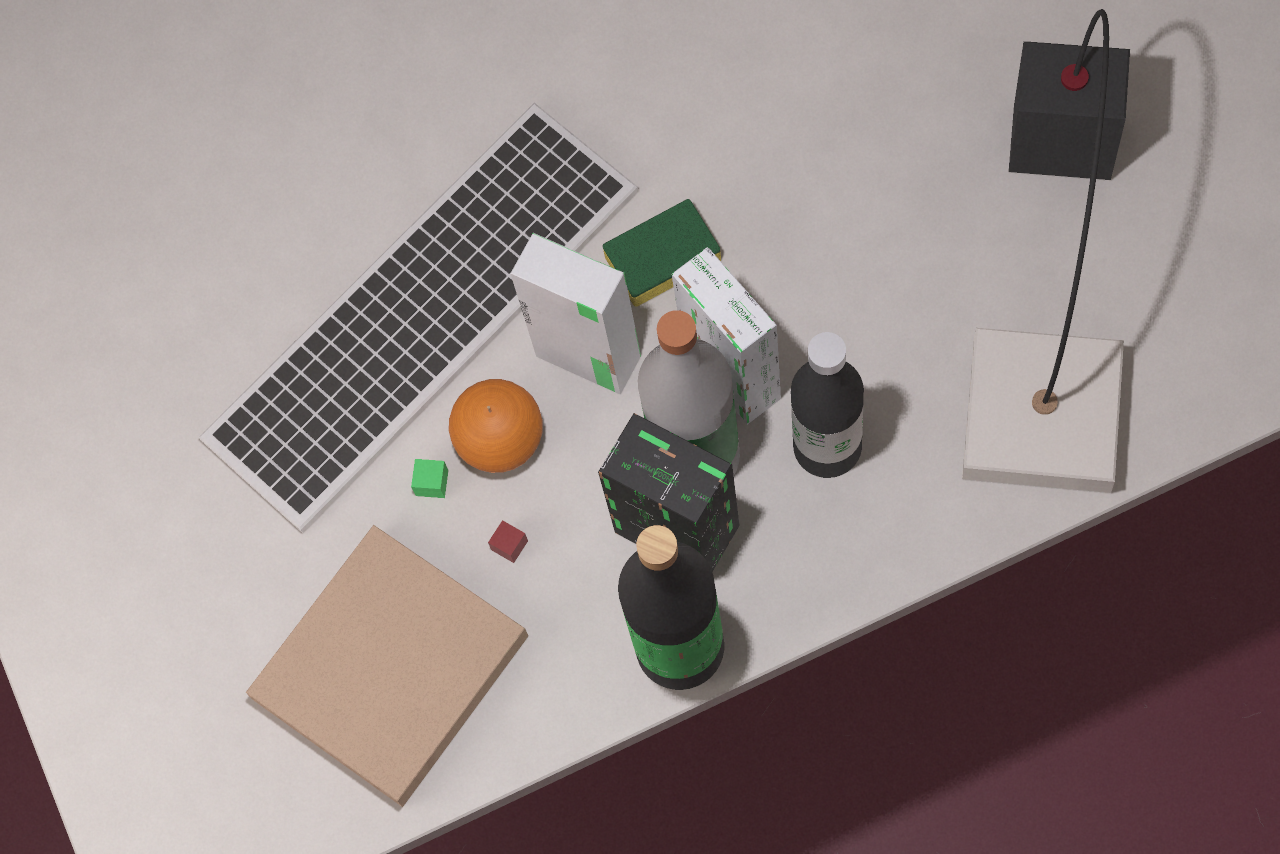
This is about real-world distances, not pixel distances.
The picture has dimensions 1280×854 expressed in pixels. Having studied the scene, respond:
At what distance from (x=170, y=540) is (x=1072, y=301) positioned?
808 mm

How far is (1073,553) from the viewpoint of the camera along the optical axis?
278.1cm

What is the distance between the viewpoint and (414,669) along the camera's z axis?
2124 mm

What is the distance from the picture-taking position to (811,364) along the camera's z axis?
1.98 m

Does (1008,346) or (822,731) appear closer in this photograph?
(1008,346)

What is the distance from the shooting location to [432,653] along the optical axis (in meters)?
2.13

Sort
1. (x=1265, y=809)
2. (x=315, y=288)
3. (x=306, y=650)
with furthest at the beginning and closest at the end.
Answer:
(x=1265, y=809), (x=315, y=288), (x=306, y=650)

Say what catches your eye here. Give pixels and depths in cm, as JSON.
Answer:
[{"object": "cube", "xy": [508, 541], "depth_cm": 216.1}, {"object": "keyboard", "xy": [413, 318], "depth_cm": 224.4}]

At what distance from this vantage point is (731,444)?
2.12m

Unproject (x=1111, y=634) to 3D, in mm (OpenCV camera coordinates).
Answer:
(515, 227, 2748)

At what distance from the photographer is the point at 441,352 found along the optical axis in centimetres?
223.1

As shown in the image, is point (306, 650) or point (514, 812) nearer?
point (306, 650)

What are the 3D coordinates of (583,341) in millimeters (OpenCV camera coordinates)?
(-48, -73, 2133)

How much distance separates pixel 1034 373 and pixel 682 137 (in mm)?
397

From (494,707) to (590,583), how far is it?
13.5 centimetres

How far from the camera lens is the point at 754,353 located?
81.28 inches

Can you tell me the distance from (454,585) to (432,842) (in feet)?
2.17

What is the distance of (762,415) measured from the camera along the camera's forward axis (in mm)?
2207
